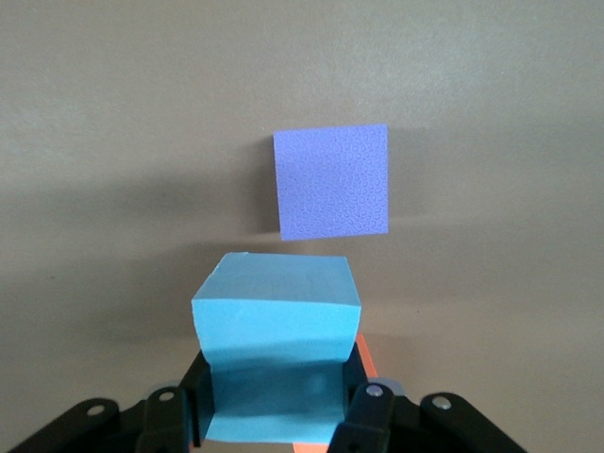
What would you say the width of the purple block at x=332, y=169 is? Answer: About 5.9 centimetres, judging by the image.
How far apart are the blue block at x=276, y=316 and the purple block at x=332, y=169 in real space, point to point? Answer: 9.3 centimetres
